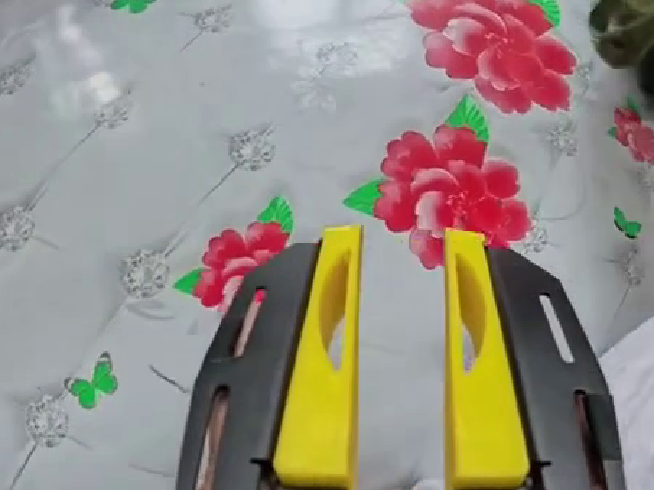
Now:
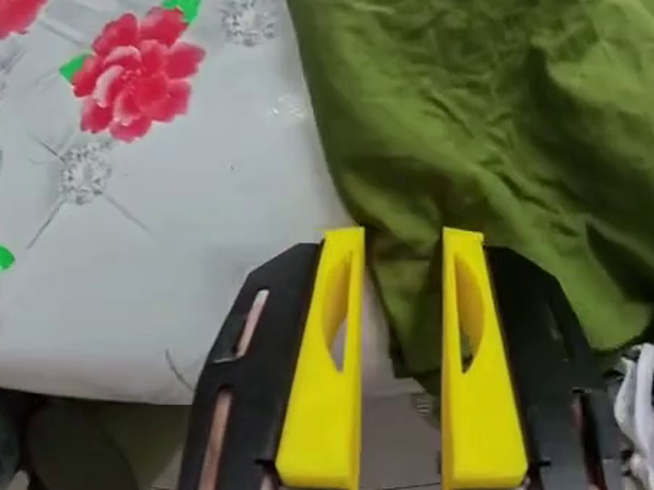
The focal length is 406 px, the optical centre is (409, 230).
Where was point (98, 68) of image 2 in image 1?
out of view
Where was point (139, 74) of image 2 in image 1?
out of view
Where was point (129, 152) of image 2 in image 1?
out of view
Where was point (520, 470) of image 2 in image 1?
on the gripper
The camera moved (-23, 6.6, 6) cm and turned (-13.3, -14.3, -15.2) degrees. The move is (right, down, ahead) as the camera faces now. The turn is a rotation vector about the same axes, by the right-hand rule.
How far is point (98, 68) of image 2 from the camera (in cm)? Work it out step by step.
Match in image 1: out of view, so can't triangulate
Depth by eye ≈ 18.4 cm
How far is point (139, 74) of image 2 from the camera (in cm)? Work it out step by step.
Match in image 1: out of view, so can't triangulate
Depth by eye ≈ 18.7 cm
